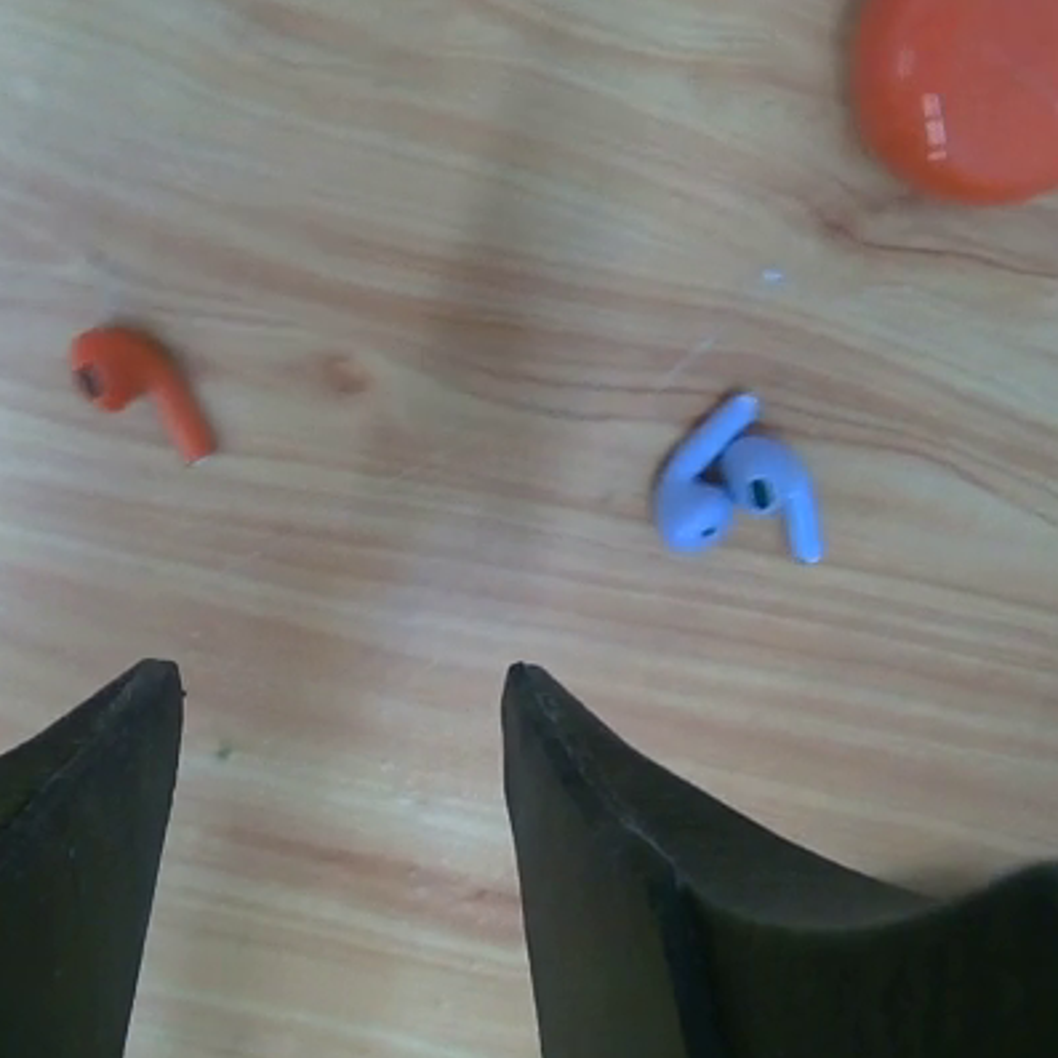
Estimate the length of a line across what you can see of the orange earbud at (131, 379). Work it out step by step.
Actual size ~ 3.2 cm
Endpoints: (85, 333), (206, 454)
Size in pixels = sqrt((206 - 85)**2 + (454 - 333)**2) = 171 px
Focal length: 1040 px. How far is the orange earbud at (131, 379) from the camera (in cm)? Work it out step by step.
Depth = focal length * actual size / size in pixels = 1040 * 3.2 / 171 = 19.5 cm
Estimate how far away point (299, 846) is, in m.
0.242
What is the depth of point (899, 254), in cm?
19.5
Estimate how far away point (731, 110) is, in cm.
18.5
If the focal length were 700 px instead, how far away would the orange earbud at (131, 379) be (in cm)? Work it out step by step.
Depth = focal length * actual size / size in pixels = 700 * 3.2 / 171 = 13.1 cm
